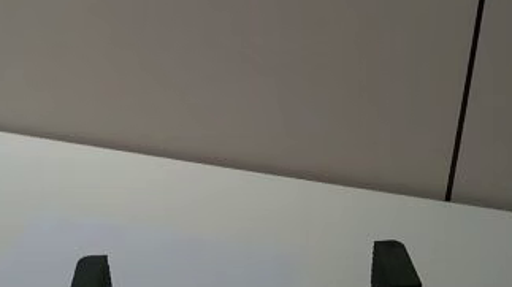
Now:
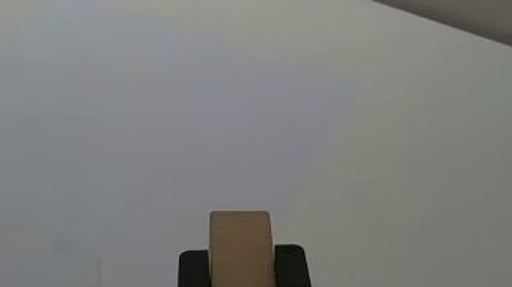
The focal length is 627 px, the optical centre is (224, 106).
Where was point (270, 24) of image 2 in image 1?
[211, 214]
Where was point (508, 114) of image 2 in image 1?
[413, 252]
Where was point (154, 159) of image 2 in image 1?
out of view
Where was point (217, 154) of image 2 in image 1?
out of view
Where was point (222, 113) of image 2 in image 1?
out of view
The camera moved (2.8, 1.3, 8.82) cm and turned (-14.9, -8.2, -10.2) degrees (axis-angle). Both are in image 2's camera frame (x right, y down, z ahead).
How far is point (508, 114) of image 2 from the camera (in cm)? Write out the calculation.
In image 1: (413, 252)
Lens distortion: small
Without the rotation = (413, 252) rotated by (14.9, 8.2, 10.2) degrees = (492, 130)
Shift in x = 492 − 508 = -16 px
Pixels from centre = 492 − 224 = 268 px
Depth = (focal length × move right − pixels from centre × move ahead) ÷ shift = (627 × 2.8 − 268 × 8.82) ÷ (-16) = (1755.6 − 2363.76) ÷ (-16) = -608.16 ÷ (-16) = 38.0 cm
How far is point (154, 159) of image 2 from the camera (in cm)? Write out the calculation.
In image 1: out of view, so can't triangulate
Depth ≈ 31.2 cm
